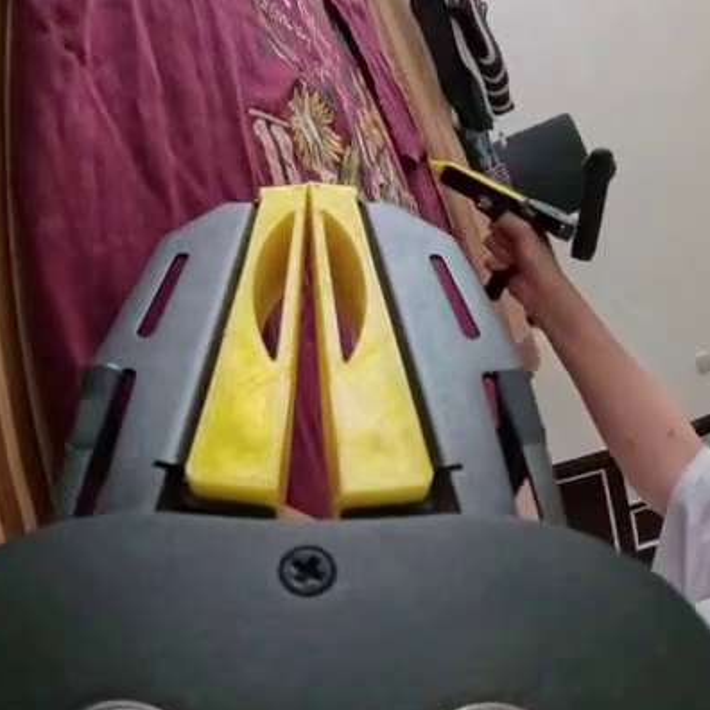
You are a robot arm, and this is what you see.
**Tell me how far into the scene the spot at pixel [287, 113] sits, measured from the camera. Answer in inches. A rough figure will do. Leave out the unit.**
13

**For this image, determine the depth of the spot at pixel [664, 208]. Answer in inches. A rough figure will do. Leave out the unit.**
135

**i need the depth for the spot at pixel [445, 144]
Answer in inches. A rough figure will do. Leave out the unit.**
42

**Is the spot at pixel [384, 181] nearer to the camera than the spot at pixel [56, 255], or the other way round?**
spot at pixel [56, 255]

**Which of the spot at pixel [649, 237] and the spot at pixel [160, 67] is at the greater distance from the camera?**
spot at pixel [649, 237]

